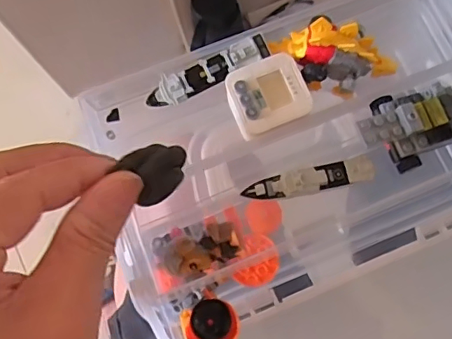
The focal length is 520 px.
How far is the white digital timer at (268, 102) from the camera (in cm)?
29.2
